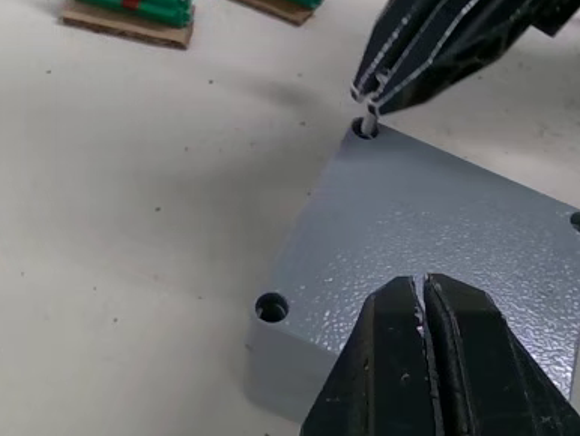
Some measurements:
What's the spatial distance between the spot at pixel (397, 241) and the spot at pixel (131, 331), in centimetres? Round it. 9cm
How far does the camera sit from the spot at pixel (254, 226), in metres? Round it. 0.21m
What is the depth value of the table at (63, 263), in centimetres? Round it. 20cm
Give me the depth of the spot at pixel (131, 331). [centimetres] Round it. 18cm
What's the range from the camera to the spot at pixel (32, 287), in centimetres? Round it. 19cm
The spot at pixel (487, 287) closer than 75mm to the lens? Nope
